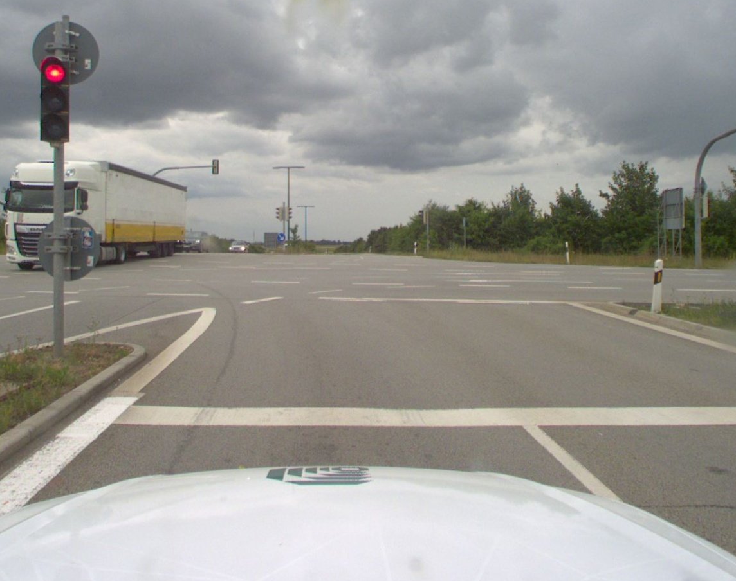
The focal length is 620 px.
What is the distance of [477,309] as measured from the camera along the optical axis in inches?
496

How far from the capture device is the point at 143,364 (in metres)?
7.01

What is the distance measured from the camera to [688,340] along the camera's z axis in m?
9.24

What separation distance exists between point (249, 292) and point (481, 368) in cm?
863

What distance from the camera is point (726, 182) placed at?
124 ft

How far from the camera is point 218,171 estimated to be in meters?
43.2

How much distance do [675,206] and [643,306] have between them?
74.0 ft

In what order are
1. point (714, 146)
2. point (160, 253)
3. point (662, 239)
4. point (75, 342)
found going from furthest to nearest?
point (662, 239) > point (160, 253) > point (714, 146) > point (75, 342)

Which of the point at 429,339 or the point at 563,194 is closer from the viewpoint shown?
the point at 429,339

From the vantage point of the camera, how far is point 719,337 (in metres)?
9.54

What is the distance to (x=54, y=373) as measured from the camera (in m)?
5.74

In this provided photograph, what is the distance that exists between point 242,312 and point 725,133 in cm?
2472

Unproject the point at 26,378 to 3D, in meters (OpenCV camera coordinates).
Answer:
(-3.32, 0.84, 5.86)

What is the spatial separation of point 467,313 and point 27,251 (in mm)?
16207

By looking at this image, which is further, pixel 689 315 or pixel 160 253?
pixel 160 253

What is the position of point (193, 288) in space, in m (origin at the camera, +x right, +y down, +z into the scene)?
(-4.42, -0.05, 15.41)

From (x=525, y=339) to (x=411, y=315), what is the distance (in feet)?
9.04

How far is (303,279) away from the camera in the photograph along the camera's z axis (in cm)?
1869

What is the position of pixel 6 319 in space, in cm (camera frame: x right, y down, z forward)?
(-620, 48, 1020)

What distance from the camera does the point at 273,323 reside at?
10.2 meters

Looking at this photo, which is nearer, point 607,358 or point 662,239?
point 607,358

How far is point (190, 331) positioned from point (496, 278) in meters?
13.2

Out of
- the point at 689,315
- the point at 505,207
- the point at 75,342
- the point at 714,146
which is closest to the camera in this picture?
the point at 75,342
